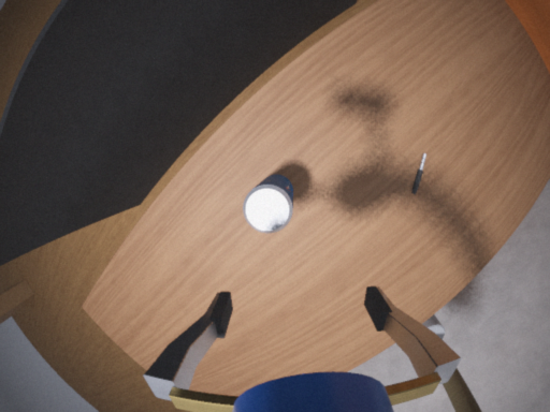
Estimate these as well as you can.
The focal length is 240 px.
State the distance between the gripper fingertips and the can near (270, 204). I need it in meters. 0.116 meters
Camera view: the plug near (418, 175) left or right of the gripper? Right
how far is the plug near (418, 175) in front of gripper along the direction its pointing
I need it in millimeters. 217 millimeters
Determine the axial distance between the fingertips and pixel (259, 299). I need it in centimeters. 23.9 centimeters
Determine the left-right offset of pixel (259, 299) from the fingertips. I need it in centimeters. Left 5.2 centimeters
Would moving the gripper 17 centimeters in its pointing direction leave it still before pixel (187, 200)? Yes
